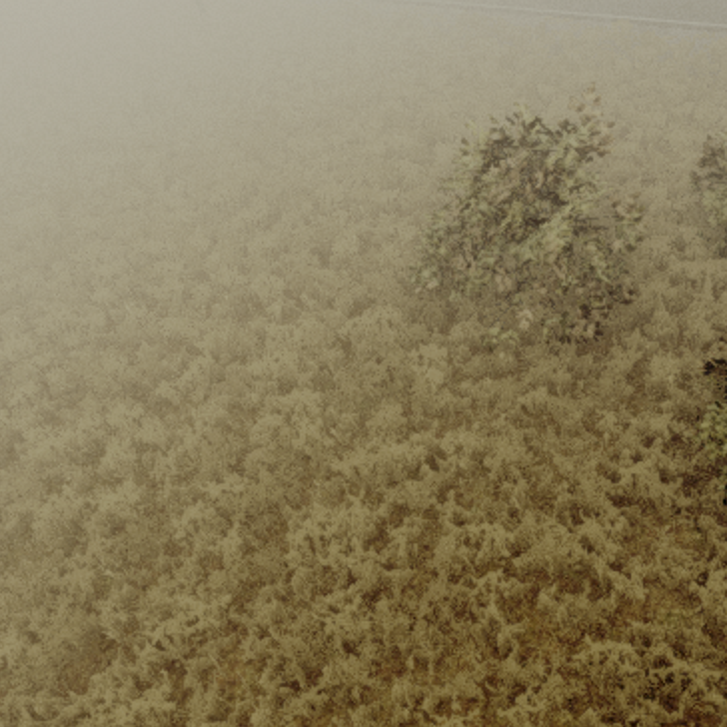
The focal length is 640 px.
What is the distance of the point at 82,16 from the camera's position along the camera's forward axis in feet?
111

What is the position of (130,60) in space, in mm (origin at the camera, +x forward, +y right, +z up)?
(24572, -8712, 11565)

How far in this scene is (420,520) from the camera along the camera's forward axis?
25.8 feet

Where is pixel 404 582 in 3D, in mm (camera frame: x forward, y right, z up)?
(7546, 517, -2482)

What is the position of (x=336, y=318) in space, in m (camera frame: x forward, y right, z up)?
(11.00, -0.40, 0.79)

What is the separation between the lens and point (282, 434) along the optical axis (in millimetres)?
8755

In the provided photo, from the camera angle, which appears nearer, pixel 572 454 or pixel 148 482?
pixel 572 454

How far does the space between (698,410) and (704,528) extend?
1821 mm

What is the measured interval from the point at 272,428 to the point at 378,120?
11044 millimetres

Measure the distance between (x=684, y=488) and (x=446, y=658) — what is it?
11.4ft

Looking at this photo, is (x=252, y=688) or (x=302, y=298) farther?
(x=302, y=298)

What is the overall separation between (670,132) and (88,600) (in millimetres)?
14085

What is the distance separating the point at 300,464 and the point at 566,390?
12.7 feet

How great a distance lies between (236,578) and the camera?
7.64 metres

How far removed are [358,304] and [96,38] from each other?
2434cm

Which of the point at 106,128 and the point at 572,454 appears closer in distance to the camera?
the point at 572,454

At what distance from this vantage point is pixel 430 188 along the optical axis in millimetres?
13714

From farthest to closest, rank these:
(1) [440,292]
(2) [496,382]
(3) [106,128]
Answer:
(3) [106,128]
(1) [440,292]
(2) [496,382]

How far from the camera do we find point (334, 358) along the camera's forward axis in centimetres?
1028

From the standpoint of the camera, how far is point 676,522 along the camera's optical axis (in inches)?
286

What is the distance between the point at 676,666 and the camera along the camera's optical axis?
5.69 meters

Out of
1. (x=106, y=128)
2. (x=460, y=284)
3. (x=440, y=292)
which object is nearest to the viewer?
(x=460, y=284)

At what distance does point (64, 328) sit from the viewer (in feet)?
40.1
